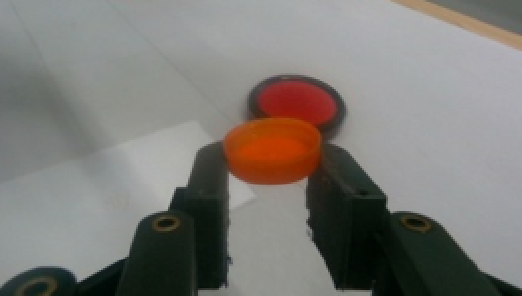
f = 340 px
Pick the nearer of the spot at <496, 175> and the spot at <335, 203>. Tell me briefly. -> The spot at <335, 203>, by the look of it.
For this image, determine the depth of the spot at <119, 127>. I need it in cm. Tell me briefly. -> 23 centimetres from the camera.
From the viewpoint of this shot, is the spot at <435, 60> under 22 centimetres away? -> No.
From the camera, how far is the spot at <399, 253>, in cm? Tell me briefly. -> Looks like 7 centimetres.
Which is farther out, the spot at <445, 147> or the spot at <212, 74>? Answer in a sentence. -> The spot at <212, 74> is more distant.
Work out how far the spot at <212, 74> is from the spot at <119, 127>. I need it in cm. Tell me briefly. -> 9 centimetres or so.
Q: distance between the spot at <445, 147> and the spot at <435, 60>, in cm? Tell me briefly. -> Best guess: 13 centimetres.
